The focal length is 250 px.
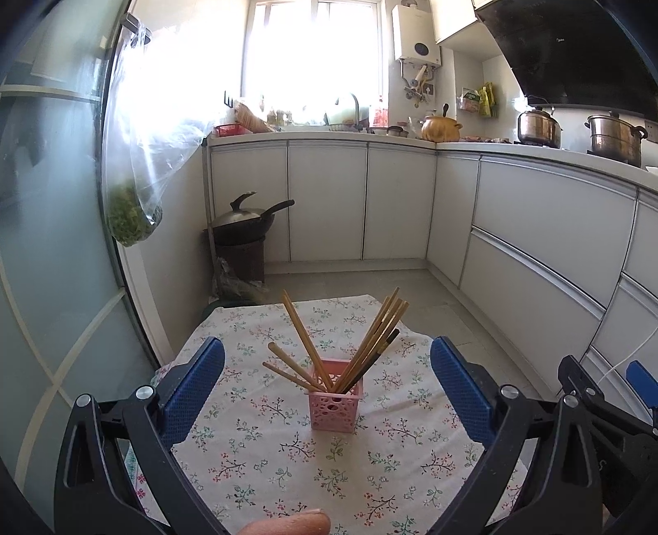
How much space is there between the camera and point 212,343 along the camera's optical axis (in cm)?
9.9

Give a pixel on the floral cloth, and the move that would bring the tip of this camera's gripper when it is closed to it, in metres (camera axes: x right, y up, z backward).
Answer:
[288,453], offset (-0.061, -0.241, -0.173)

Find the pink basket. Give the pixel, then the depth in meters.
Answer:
[334, 409], 0.319 meters

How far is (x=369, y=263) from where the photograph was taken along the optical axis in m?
1.46

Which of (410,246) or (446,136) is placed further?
(410,246)

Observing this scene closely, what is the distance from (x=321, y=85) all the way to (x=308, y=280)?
1388 millimetres

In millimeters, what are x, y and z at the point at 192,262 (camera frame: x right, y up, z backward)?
(-564, 26, -939)

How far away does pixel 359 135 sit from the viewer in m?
1.13

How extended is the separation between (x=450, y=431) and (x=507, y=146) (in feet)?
2.96

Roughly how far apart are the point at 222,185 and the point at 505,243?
1305mm

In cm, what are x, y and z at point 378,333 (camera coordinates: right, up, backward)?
(7.0, -9.1, -35.0)

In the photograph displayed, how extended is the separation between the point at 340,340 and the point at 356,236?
0.90 meters

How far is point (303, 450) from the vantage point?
31.0 cm

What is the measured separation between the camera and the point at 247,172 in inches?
45.57

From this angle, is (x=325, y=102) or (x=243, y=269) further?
(x=325, y=102)

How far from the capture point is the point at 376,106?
157.4cm

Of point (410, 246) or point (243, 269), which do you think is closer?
point (243, 269)

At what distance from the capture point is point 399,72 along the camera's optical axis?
1.41 m

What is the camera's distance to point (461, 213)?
1065 millimetres
